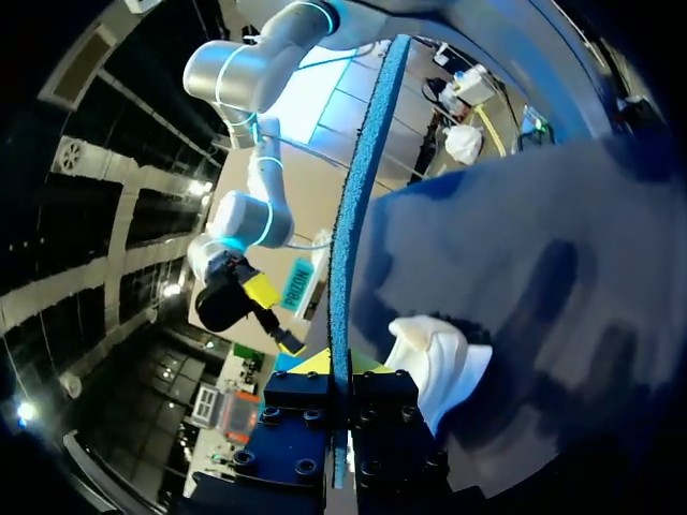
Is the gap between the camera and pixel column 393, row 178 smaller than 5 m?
yep
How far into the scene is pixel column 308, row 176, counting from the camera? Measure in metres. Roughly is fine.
about 2.0 m
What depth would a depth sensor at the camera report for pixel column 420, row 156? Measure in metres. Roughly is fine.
about 2.2 m
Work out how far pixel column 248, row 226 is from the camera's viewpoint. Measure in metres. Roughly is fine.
about 0.4 m
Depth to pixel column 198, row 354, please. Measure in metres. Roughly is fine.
about 6.0 m
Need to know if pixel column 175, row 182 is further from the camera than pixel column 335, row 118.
yep
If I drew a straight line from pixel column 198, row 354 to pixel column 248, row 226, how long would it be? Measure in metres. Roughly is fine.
about 7.9 m
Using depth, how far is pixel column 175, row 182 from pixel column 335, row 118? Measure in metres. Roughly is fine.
about 4.9 m
